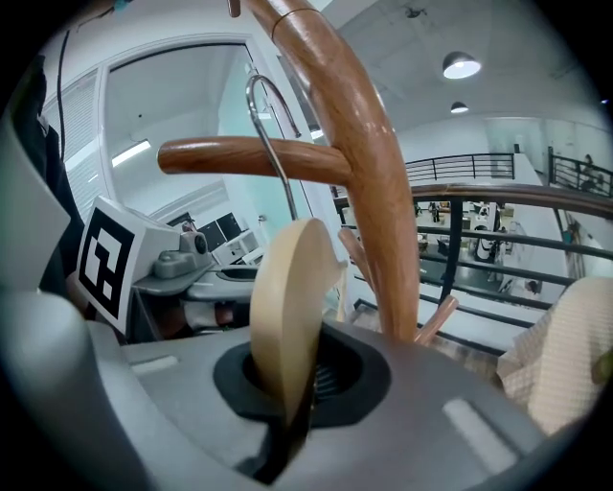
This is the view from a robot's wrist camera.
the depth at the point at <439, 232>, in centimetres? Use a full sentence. From the viewpoint of this photo, the point at <439, 232> is 64.9 centimetres away.
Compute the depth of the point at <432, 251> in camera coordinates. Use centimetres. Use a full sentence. In this image, the depth of the point at <432, 251> is roughly 483.5 centimetres.
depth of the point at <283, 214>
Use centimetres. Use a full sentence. The point at <283, 214> appears at a camera distance of 125.0 centimetres.
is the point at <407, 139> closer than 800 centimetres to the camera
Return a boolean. true
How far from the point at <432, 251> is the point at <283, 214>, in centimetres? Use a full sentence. In the real scene, the point at <283, 214> and the point at <432, 251> are separated by 644.7 centimetres, point to point.
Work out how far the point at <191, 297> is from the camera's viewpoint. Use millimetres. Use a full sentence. Seen from the camera, the point at <191, 297> lies at a depth of 90 millimetres.
